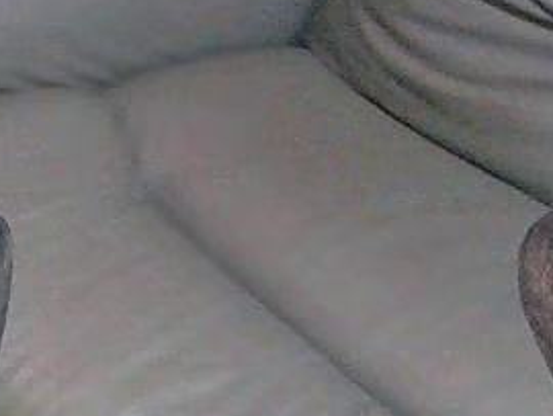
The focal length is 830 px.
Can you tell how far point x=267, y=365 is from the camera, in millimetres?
562mm
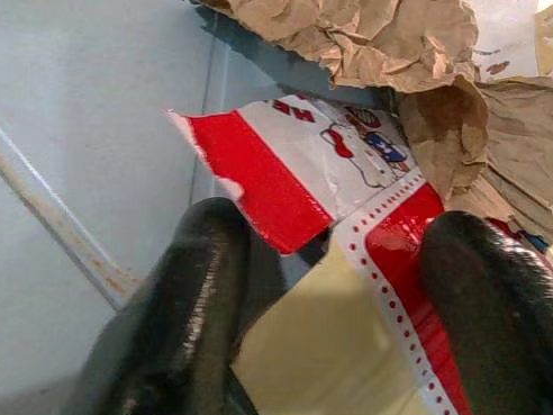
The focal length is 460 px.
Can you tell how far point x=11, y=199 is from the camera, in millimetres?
92mm
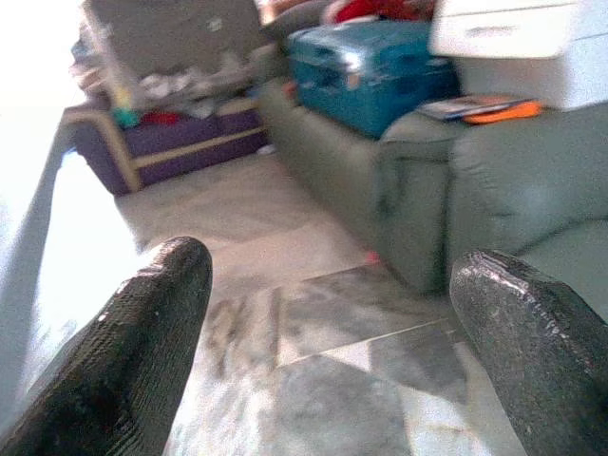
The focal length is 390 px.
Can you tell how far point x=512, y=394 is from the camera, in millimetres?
76mm
